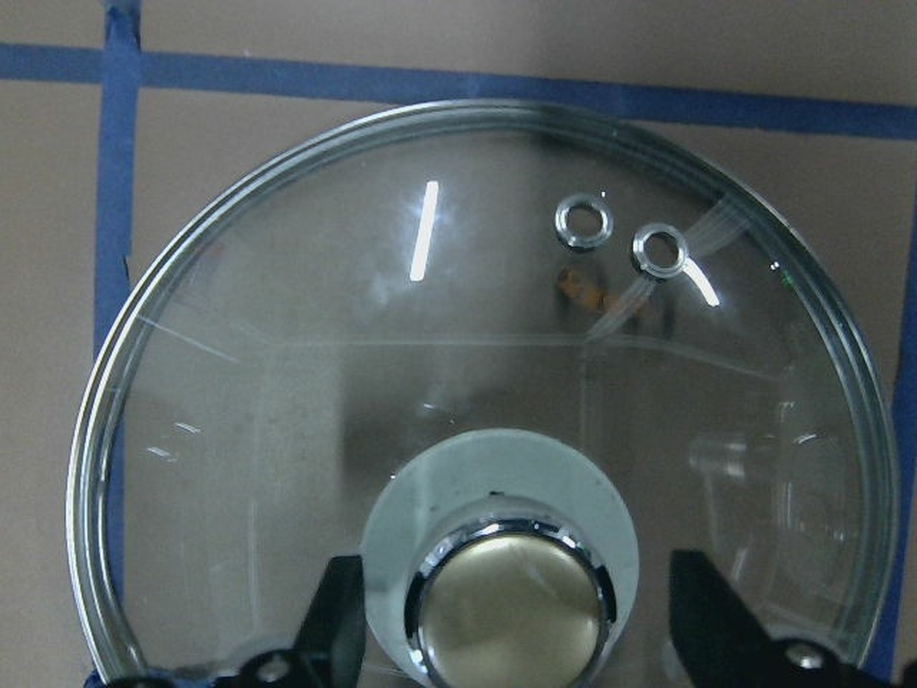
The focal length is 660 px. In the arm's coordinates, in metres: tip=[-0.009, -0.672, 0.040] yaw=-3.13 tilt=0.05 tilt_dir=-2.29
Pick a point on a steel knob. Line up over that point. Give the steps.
Steel knob: at (505, 604)
Spot straight below the gripper: (513, 584)
Offset right in the picture ~ -0.004 m
Offset up in the picture ~ 0.005 m (as if seen from straight overhead; perspective puts the point's pixel below the landing spot)
Picture right, in the arm's axes = (cos(yaw), sin(yaw)) = (cos(-3.13), sin(-3.13)) = (-1.000, -0.012)
Picture up, in the arm's axes = (-sin(yaw), cos(yaw)) = (0.012, -1.000)
Move = offset right * picture right + offset up * picture up = -0.004 * (-1.000, -0.012) + 0.005 * (0.012, -1.000) = (0.004, -0.005) m
Target = tip + move = (-0.009, -0.672) + (0.004, -0.005) = (-0.005, -0.677) m
Length of the move = sqrt(0.004**2 + (-0.005)**2) = 0.006 m
Lined up to begin with (within 0.02 m)? 0.006 < 0.02, so yes
